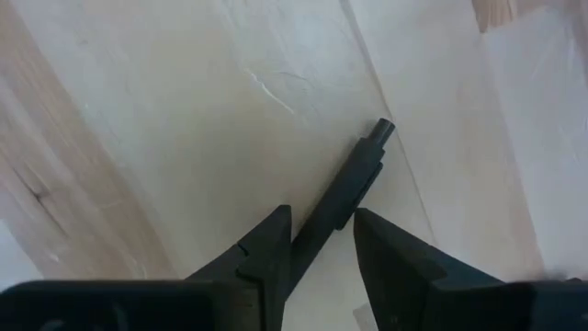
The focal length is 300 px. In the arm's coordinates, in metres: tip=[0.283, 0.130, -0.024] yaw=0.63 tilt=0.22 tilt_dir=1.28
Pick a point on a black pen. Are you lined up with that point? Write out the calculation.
Black pen: pixel (354, 184)
Going straight down, the gripper lands at: (323, 218)
Offset right in the picture ≈ 0.006 m
Offset up in the picture ≈ 0.015 m
Picture right, in the arm's axes = (cos(yaw), sin(yaw)) = (cos(0.63), sin(0.63)) = (0.808, 0.589)
Picture up, in the arm's axes = (-sin(yaw), cos(yaw)) = (-0.589, 0.808)
Move = offset right × picture right + offset up × picture up = 0.006 × (0.808, 0.589) + 0.015 × (-0.589, 0.808) = (-0.004, 0.016) m
Goal = tip + move = (0.283, 0.130) + (-0.004, 0.016) = (0.279, 0.146) m
Length of the move = √((-0.004)² + 0.016²) = 0.016 m
Lined up (within 0.02 m)? 0.016 < 0.02, so yes
